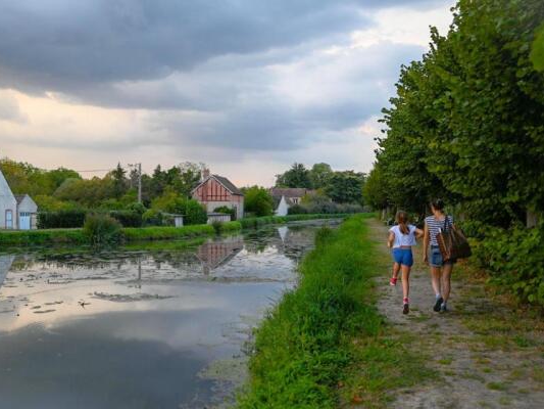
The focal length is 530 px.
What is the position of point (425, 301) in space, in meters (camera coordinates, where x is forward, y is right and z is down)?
(10.19, 2.95, 1.86)

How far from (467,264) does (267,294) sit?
6.05 metres

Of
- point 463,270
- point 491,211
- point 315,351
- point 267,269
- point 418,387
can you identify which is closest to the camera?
point 418,387

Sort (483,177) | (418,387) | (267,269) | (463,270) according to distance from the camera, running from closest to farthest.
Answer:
(418,387)
(483,177)
(463,270)
(267,269)

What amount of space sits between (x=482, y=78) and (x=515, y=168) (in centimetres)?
138

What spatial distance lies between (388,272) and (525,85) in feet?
30.3

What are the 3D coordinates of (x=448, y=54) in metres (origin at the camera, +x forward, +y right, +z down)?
(11.98, 4.00, -3.39)

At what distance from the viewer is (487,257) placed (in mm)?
11972

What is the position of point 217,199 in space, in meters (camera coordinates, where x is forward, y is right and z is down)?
(75.57, -7.74, -0.65)

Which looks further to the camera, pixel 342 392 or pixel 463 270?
pixel 463 270

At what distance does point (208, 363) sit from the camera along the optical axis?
8.98 m

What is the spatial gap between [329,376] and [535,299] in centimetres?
322

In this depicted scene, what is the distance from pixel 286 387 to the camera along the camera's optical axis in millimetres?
6047

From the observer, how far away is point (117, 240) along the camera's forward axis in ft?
126

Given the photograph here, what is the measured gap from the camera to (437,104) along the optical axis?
33.3 feet

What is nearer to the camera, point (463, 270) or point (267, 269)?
point (463, 270)

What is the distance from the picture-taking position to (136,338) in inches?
425

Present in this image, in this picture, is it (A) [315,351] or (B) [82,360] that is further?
(B) [82,360]

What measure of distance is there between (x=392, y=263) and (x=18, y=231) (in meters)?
28.7

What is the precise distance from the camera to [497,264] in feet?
27.3

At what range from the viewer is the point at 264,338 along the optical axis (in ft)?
28.9

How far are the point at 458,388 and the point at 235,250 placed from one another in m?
27.5

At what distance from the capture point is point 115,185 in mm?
70645
